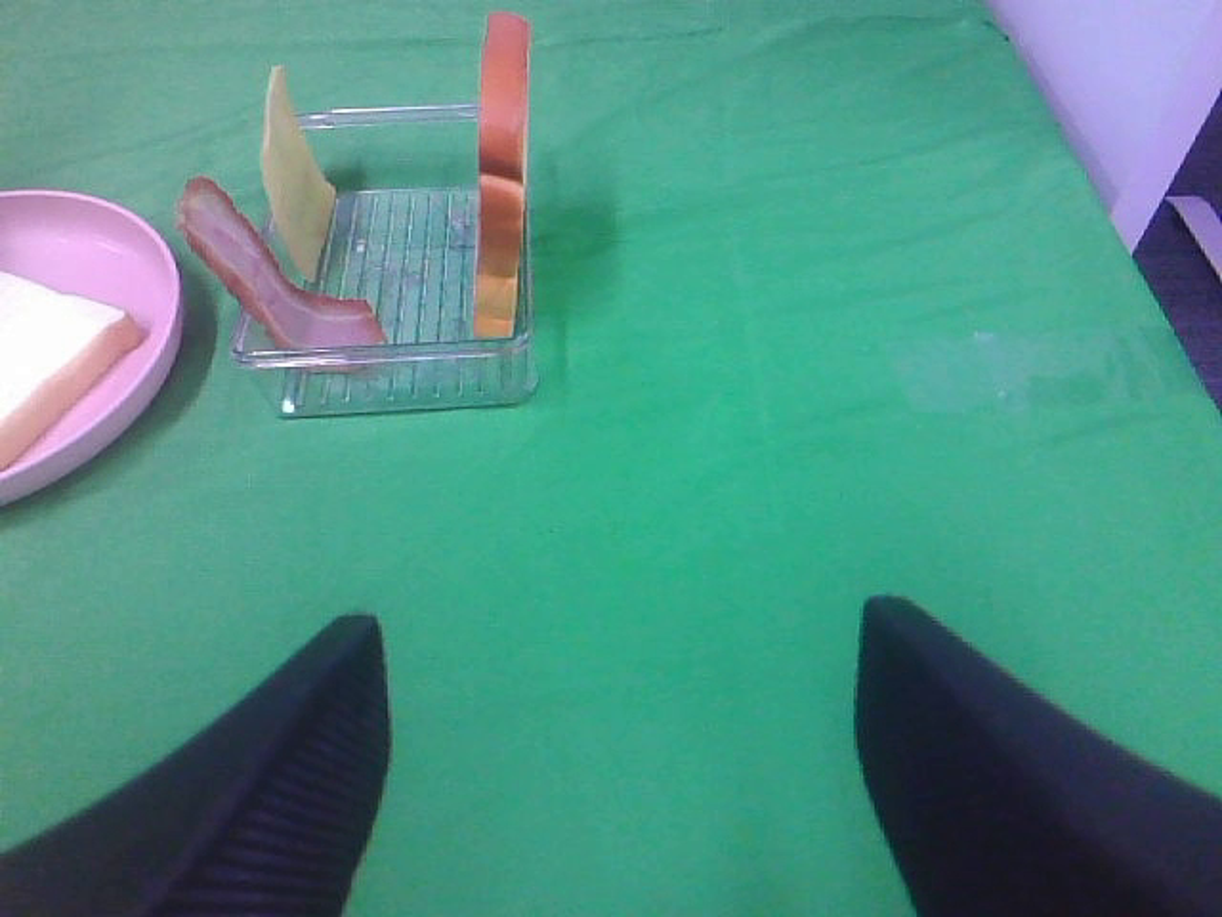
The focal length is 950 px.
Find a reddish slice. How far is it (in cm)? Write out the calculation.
Position in the image: (506, 46)
Edges: (480, 175), (526, 176)
Apparent size = sqrt((526 - 480)^2 + (176 - 175)^2) = 46 px
Real size ≈ 2.0 cm
Depth = focal length * real size / apparent size = 950 * 2.0 / 46 = 41.3 cm
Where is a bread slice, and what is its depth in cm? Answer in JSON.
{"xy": [62, 339], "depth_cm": 45.4}
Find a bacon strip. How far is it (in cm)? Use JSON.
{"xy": [302, 319], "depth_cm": 46.2}
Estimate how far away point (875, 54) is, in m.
0.65
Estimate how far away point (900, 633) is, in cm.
10.6
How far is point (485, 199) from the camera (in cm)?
41.8
